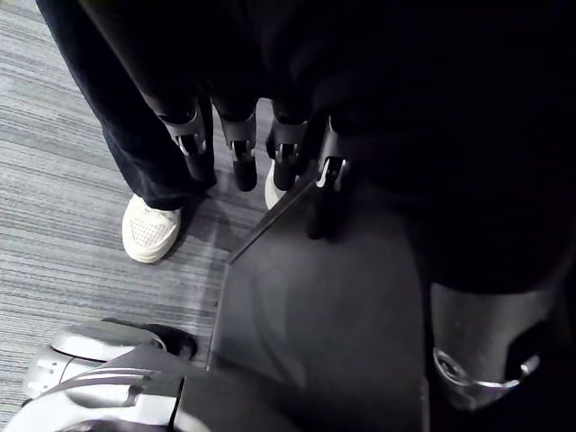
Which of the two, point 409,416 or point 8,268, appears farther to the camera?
point 8,268

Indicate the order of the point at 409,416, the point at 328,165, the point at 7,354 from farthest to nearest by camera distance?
the point at 7,354
the point at 328,165
the point at 409,416

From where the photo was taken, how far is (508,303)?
0.217ft

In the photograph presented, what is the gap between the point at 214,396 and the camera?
159 mm

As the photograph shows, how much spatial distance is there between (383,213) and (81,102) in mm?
719

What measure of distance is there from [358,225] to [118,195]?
58.2 centimetres

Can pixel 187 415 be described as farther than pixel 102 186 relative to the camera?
No

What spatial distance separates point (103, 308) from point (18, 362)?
0.474ft

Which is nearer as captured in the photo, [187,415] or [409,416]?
[409,416]

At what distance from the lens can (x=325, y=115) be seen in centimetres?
6.7

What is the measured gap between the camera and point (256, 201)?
0.669 metres

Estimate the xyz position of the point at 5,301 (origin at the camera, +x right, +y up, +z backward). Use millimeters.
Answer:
(-497, -134, -460)

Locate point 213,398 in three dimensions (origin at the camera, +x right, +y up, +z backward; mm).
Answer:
(-47, -101, -157)

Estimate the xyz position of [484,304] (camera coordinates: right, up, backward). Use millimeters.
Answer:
(48, -21, -69)

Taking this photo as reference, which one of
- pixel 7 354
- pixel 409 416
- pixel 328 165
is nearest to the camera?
pixel 409 416

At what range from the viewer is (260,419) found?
147mm

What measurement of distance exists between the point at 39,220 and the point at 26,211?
0.026 meters

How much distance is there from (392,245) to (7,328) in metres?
0.649

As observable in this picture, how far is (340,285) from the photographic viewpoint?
0.146 metres

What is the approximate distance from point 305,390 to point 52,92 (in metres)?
0.748

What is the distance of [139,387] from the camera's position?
0.521ft

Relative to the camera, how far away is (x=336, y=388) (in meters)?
0.135

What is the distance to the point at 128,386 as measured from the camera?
160 mm
